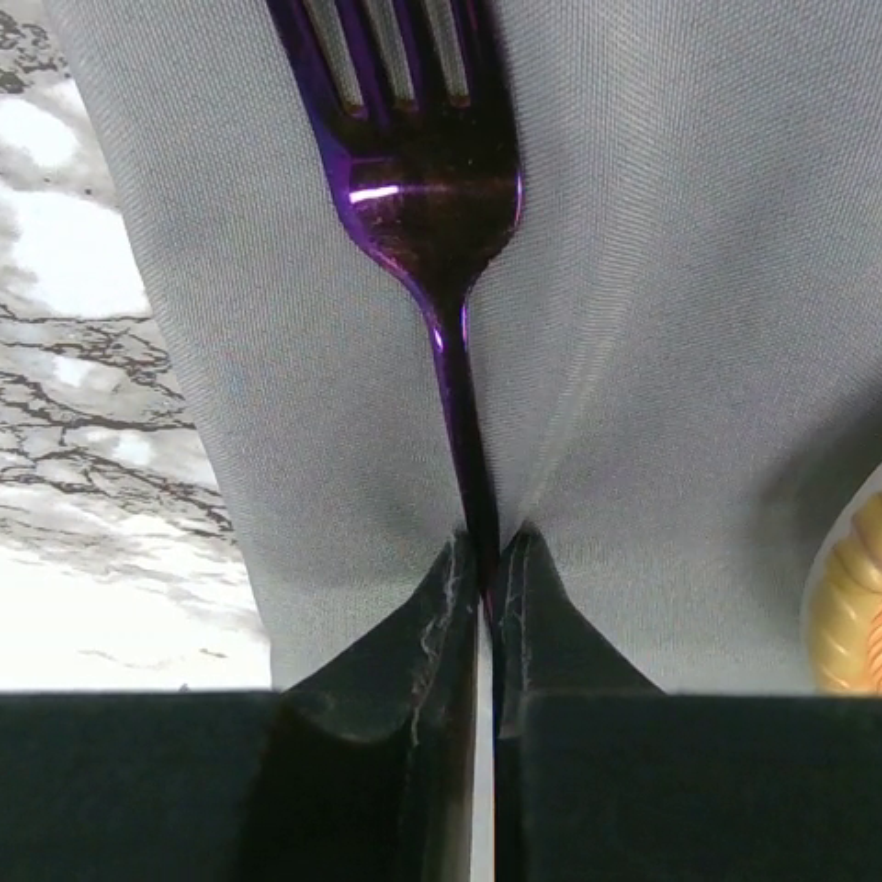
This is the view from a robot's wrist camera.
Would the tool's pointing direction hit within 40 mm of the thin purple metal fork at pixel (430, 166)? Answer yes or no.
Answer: No.
